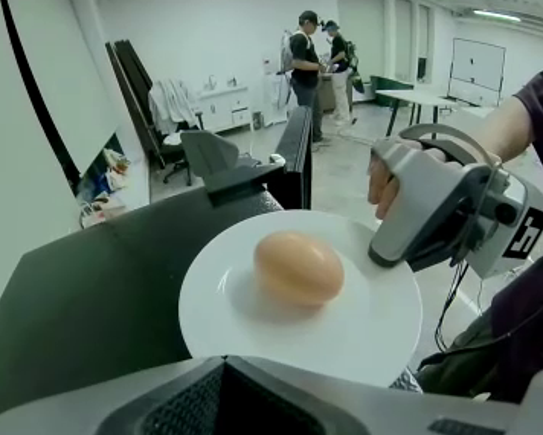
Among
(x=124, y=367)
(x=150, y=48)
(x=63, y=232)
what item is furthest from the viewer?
(x=150, y=48)

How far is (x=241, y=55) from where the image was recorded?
137.43 inches

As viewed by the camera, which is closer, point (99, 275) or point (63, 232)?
point (99, 275)

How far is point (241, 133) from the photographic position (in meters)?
3.962

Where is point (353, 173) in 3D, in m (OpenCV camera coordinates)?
(0.916, -0.499, 2.600)

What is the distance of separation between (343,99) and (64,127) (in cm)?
363.2

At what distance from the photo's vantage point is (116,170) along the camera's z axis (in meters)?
1.950

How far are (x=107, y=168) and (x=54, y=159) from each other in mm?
1009

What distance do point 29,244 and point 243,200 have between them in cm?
93.9

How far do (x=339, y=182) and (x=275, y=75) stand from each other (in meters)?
2.673

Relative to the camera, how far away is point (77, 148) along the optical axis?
1169 millimetres

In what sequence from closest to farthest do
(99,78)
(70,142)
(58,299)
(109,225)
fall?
(58,299), (109,225), (70,142), (99,78)

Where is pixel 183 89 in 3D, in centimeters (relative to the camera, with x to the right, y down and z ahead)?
(-100.0, -159.1, 252.0)

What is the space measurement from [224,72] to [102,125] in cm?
242.5

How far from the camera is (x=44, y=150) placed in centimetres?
86.4

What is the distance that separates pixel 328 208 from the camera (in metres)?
2.116

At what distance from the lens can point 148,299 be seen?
0.167 m

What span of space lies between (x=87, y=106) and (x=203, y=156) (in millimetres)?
1189

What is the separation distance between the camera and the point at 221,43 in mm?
3256

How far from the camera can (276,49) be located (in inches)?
145.51

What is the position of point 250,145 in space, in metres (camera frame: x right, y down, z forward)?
(-0.290, -1.087, 3.449)

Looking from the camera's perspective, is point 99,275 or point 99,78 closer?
point 99,275

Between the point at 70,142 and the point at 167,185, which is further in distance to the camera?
the point at 167,185
